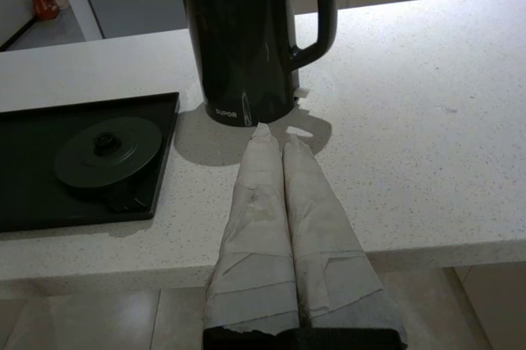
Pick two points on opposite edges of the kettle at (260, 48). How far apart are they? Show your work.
Physical size ≈ 16.6 cm
Endpoints: (193, 48), (330, 48)
Size in pixels = 330 - 193 = 137 px
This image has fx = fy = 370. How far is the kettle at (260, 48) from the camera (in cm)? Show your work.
Depth = focal length × physical size / size in pixels = 370 × 16.6 / 137 = 44.8 cm
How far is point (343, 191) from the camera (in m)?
0.388
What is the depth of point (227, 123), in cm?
49.8
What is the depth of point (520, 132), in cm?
42.1
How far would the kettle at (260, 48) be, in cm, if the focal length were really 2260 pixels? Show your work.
Depth = focal length × physical size / size in pixels = 2260 × 16.6 / 137 = 273.8 cm
